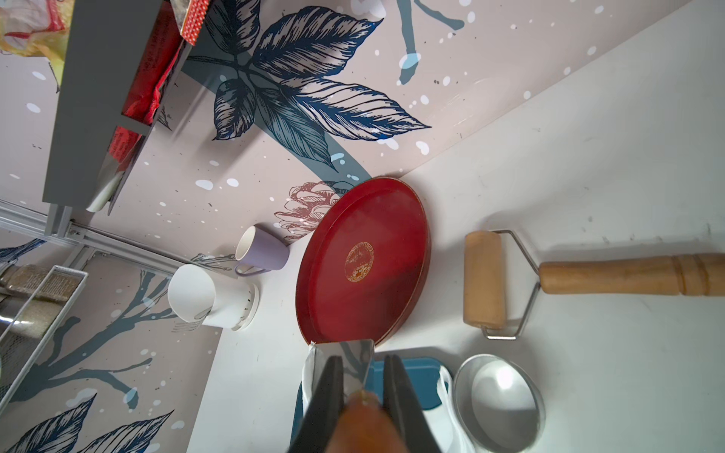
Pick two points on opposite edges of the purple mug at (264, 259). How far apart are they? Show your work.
True span ≈ 11.8 cm
Edges: (237, 246), (281, 268)
Apparent span = √((281 − 237)² + (268 − 246)²) = 49 px
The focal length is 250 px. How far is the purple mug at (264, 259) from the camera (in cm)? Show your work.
Distance from the camera = focal length × true span ÷ apparent span = 250 × 11.8 ÷ 49 = 60.2 cm
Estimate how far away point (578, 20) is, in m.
0.316
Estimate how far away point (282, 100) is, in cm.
40.4
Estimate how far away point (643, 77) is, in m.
0.278
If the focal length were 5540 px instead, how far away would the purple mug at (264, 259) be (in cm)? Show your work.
Distance from the camera = focal length × true span ÷ apparent span = 5540 × 11.8 ÷ 49 = 1334.1 cm
